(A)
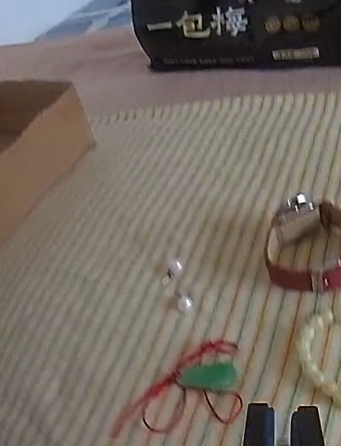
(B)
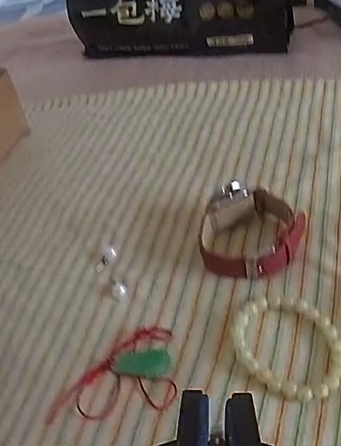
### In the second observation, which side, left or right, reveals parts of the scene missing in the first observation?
right

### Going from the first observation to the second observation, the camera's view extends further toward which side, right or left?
right

